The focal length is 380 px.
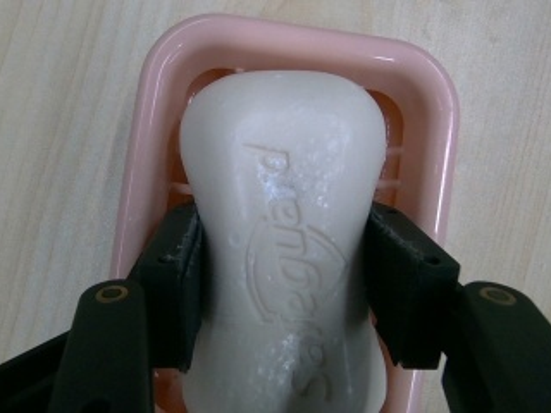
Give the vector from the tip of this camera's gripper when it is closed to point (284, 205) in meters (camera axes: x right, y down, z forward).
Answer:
(0.001, -0.008, -0.042)

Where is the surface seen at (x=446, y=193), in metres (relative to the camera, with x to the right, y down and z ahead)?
(0.045, -0.003, 0.101)

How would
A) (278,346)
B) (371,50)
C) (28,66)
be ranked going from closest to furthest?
(278,346) → (371,50) → (28,66)

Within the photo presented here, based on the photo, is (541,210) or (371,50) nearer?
(371,50)

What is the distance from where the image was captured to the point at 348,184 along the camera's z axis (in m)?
0.075

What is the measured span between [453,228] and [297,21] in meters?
0.090

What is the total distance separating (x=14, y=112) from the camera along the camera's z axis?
12.2 cm

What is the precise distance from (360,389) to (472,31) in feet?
0.412

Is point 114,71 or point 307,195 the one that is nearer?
point 307,195

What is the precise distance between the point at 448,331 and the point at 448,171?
0.151ft

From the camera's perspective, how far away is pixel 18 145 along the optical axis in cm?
12.2

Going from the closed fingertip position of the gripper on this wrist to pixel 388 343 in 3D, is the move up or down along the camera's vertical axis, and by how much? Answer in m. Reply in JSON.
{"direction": "down", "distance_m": 0.021}

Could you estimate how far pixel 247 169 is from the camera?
0.071m

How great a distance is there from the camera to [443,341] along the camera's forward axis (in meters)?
0.073

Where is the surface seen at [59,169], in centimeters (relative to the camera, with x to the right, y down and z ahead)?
(-7.5, -1.3, 12.3)

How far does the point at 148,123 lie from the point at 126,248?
3.4 centimetres

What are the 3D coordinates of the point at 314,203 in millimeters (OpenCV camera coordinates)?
(7, 0, 73)

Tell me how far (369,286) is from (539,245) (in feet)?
0.293

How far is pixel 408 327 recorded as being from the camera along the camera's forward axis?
72 millimetres

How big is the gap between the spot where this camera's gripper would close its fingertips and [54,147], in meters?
0.083

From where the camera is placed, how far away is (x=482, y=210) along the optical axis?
5.36 inches

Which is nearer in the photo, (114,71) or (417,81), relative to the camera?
(417,81)

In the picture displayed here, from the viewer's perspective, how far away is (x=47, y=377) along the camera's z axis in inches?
2.41

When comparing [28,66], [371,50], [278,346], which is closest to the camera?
[278,346]

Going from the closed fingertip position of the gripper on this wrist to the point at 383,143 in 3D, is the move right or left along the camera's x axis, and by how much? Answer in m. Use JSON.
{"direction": "right", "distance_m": 0.022}

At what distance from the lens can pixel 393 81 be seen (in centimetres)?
10.4

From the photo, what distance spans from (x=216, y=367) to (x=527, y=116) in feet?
0.442
